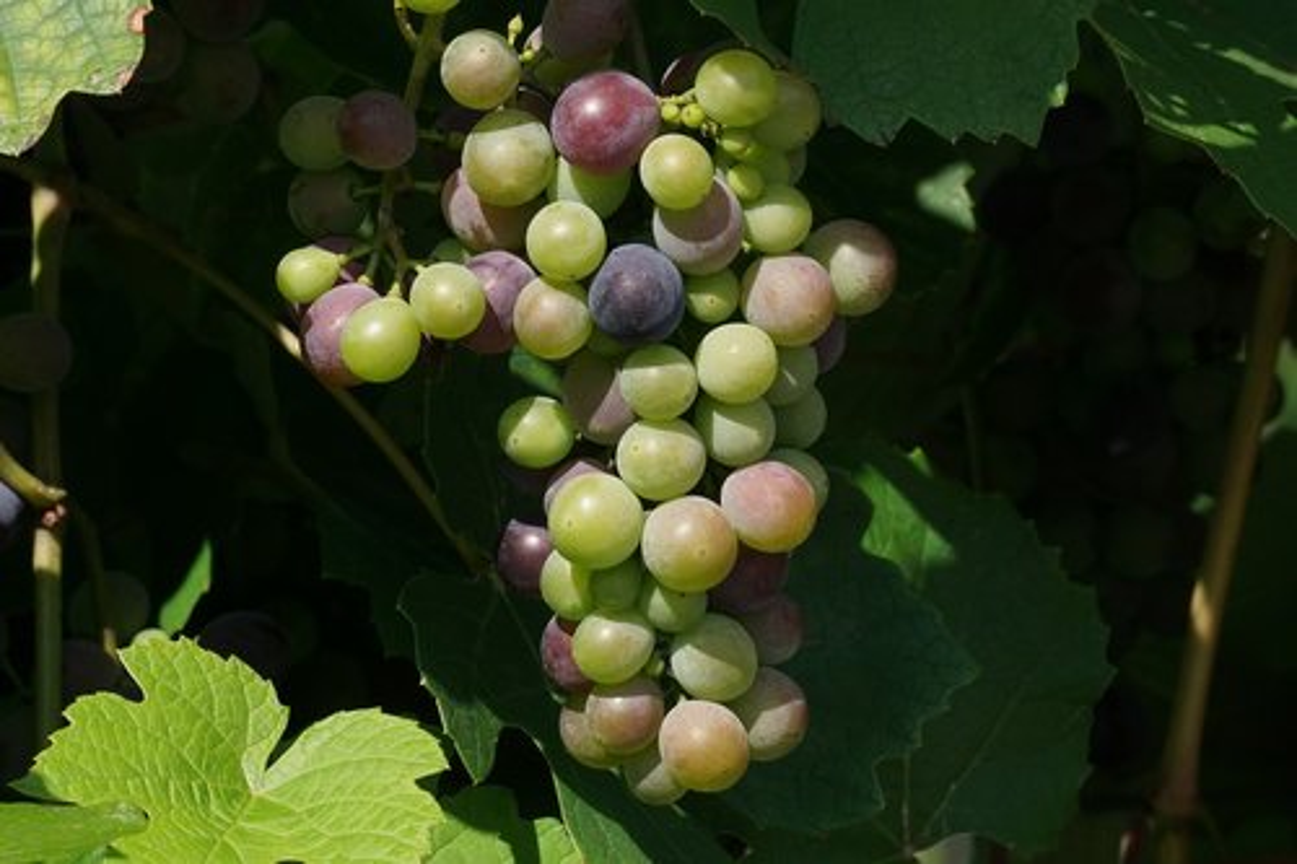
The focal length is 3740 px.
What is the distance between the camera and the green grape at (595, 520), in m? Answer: Roughly 0.558 metres
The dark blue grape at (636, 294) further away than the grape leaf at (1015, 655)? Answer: No
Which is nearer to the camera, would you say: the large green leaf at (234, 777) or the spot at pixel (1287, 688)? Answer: The large green leaf at (234, 777)
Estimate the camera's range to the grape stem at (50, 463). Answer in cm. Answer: Roughly 62.6 centimetres
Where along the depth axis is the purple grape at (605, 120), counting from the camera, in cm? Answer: Roughly 55.3 centimetres
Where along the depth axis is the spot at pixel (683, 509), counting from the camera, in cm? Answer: Roughly 56.0 centimetres
